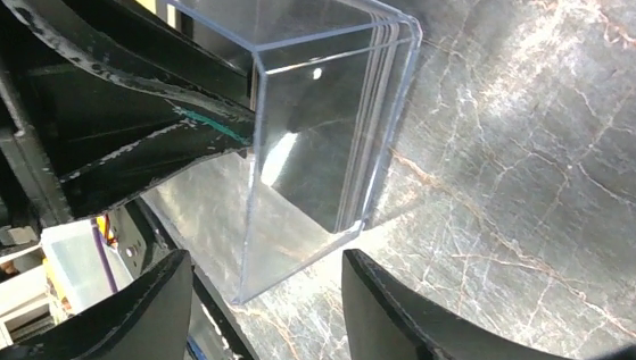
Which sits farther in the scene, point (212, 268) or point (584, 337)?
point (212, 268)

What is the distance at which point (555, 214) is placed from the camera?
0.142 metres

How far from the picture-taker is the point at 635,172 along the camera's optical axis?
0.408ft

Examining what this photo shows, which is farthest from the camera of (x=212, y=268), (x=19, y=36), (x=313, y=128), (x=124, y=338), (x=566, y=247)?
(x=212, y=268)

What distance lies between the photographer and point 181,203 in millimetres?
336

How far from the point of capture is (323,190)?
188 mm

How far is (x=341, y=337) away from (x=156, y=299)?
0.521ft

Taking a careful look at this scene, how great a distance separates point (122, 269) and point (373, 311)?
0.453 metres

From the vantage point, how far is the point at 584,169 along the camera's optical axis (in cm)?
13.3

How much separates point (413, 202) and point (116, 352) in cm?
12.6

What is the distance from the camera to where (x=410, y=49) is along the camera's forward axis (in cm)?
15.8

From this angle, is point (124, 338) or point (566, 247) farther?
point (566, 247)

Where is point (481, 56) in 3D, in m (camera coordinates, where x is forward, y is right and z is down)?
(0.143, 0.045, -0.034)

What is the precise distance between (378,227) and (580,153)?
0.081 metres

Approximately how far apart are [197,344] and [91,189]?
0.873 feet

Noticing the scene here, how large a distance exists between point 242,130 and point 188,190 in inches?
5.83

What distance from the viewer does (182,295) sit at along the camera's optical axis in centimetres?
12.4

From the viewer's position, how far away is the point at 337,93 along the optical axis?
0.161m

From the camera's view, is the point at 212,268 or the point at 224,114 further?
the point at 212,268

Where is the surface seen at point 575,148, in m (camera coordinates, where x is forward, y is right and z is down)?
(0.133, 0.065, -0.008)

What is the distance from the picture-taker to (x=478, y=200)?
0.521 ft

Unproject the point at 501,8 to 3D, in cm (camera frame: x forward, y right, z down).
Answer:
(13.5, 4.7, -4.5)

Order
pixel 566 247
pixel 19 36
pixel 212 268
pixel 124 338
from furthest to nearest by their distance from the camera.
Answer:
pixel 212 268 → pixel 566 247 → pixel 19 36 → pixel 124 338
